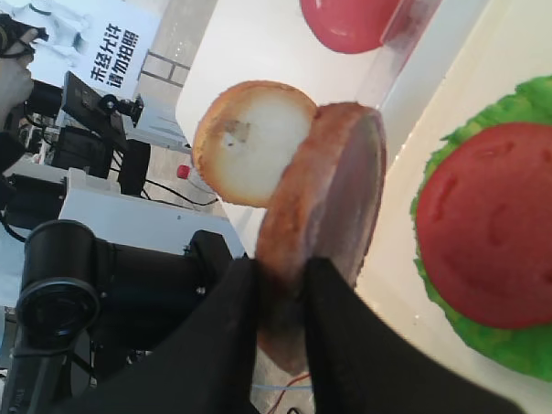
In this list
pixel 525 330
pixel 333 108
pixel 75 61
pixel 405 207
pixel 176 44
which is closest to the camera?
pixel 333 108

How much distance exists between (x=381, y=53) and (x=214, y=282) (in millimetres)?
258

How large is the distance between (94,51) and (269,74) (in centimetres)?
222.7

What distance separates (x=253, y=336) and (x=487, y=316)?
10.6 centimetres

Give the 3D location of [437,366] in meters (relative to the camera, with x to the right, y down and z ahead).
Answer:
(0.025, 0.025, 0.070)

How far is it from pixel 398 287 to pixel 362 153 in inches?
5.58

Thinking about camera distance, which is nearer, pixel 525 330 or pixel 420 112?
pixel 525 330

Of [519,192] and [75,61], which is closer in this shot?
[519,192]

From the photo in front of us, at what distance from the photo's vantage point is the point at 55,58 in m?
2.326

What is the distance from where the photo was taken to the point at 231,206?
46.1cm

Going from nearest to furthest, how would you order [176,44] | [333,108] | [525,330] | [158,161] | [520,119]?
1. [333,108]
2. [525,330]
3. [520,119]
4. [158,161]
5. [176,44]

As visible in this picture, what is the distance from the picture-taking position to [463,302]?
7.16 inches

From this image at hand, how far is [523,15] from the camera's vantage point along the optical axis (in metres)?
0.224

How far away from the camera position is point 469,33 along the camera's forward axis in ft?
0.818

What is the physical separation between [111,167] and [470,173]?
256.8 cm

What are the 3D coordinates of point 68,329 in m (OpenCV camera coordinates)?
(-0.172, 0.101, 0.377)

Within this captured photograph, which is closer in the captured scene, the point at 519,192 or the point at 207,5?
the point at 519,192

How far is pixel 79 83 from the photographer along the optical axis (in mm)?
1137

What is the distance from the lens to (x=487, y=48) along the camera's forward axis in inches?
9.36

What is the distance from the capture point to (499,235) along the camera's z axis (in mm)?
177

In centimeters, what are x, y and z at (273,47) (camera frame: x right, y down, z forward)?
(-0.2, -16.4, 45.8)

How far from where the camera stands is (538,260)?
0.163 meters

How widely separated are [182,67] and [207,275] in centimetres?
244.5
